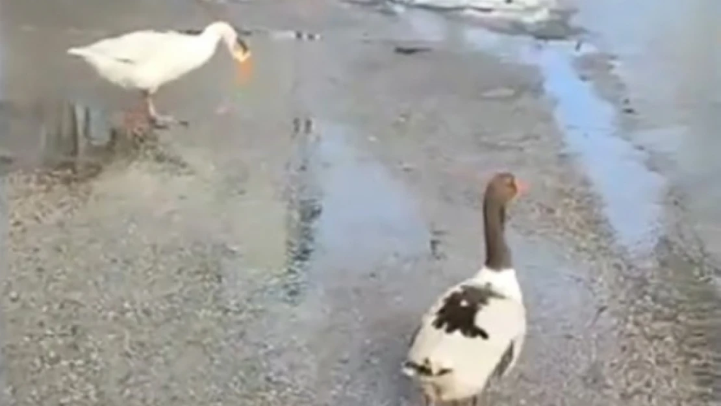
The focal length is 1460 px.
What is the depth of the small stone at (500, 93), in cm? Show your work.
Edges: (481, 93), (515, 92)
True size ≈ 15.9 cm
Apparent size = √((515 - 481)² + (93 - 92)²) = 34 px
Distance from the camera = focal length · true size / apparent size = 1460 · 15.9 / 34 = 682.8 cm
